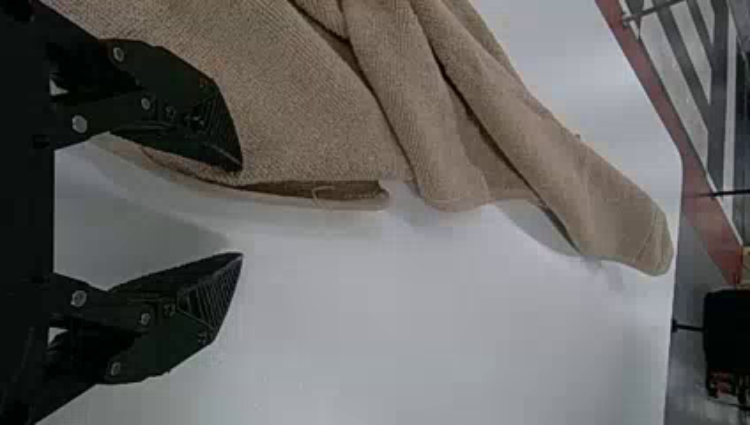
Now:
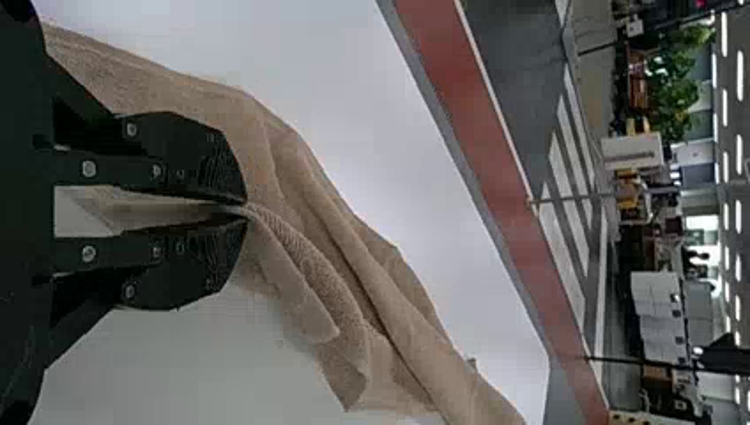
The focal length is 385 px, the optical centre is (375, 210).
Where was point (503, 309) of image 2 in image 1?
[612, 84]
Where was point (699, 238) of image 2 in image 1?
out of view
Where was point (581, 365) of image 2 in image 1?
[705, 202]
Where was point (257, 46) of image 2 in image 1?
out of view
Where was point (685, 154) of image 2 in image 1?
out of view
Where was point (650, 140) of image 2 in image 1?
out of view
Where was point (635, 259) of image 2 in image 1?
out of view
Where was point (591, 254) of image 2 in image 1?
[715, 73]
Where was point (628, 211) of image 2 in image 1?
out of view
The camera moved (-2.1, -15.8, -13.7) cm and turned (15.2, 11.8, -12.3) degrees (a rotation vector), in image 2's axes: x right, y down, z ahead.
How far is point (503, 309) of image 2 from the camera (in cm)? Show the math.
In image 1: (612, 84)
Lens distortion: small
Corrected for the turn = (612, 84) rotated by (-15.2, -11.8, 12.3) degrees = (516, 235)
Parallax in y = 235 - 309 = -74 px
Pixels from centre = 235 - 210 = 25 px
Depth = (focal length * move down - pixels from centre * move ahead) / parallax = (385 * (-15.8) - 25 * (-13.7)) / (-74) = (-6083 - (-342.5)) / (-74) = -5740.5 / (-74) = 77.6 cm
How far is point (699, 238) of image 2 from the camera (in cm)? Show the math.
In image 1: out of view, so can't triangulate
Estimated depth ~ 884.6 cm
